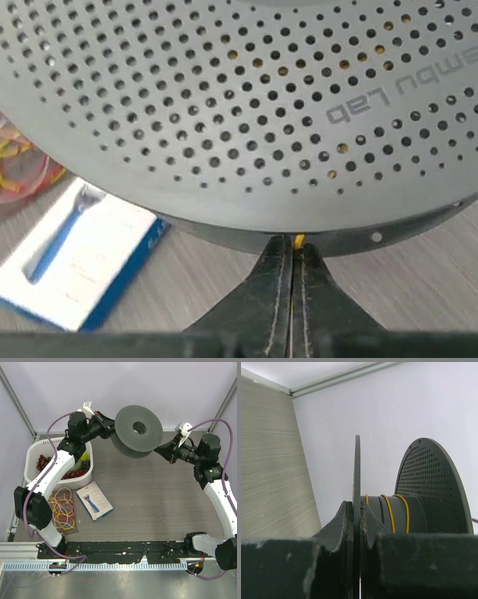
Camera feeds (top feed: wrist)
> How far off is the spot at (430, 266) from the perforated flange at (313, 66) in m? A rough figure will do.
0.43
> Of the spot at (103, 268) and the spot at (237, 96), which is a longer way from the camera?
spot at (103, 268)
> Give the depth of the spot at (397, 96) relative to the camera. (Unit: m) A rough figure will do.
0.11
> the camera and the spot at (29, 86) more than 0.09 m apart?
yep
> What's the distance to the perforated flange at (313, 66) from the camera position in m? A rough figure will do.
0.11
> From the camera's point of view, which is nearer: the spot at (337, 38) or the spot at (430, 266)?
spot at (337, 38)
> Compute the depth of the spot at (58, 301) in camera coordinates. (Unit: m) A rough figure will do.
0.48
> What is the direct line distance between the spot at (237, 96) and the spot at (103, 268) in m? A rough figure will do.
0.42
